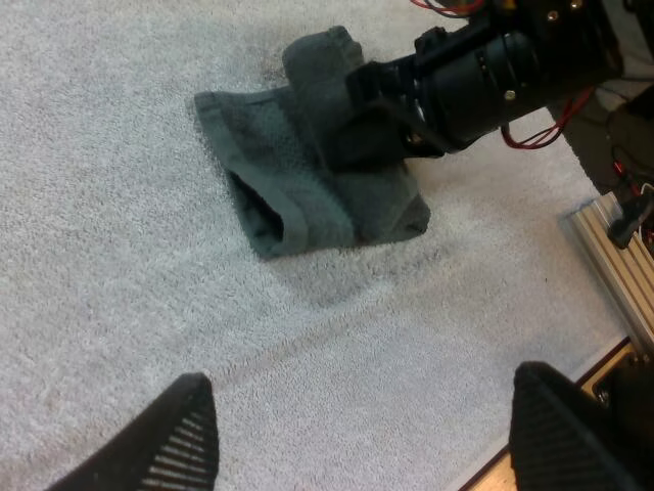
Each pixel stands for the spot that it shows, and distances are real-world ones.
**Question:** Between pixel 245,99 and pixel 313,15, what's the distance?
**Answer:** 13 cm.

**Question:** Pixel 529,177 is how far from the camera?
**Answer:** 60 cm.

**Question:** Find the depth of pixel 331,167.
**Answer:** 43 cm.

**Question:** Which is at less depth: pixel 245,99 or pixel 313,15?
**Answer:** Pixel 245,99.

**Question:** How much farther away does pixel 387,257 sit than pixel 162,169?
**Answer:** 7 cm.

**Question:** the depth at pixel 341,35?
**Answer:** 45 cm.

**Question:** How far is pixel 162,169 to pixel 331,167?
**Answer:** 11 cm.

